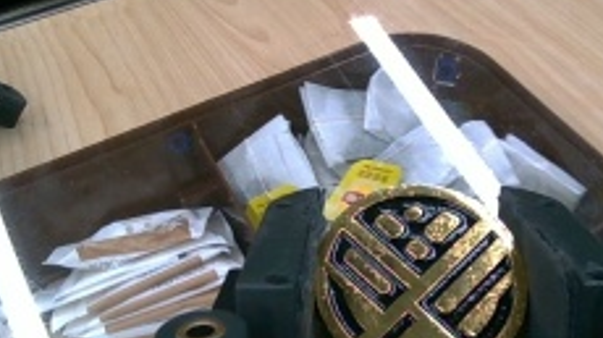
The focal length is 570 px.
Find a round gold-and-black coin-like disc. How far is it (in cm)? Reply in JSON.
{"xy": [420, 300], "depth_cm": 7.4}
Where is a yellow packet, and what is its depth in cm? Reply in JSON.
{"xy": [370, 174], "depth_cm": 23.2}
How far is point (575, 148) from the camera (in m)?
0.223
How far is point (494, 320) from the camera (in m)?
0.072
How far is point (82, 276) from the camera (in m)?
0.214
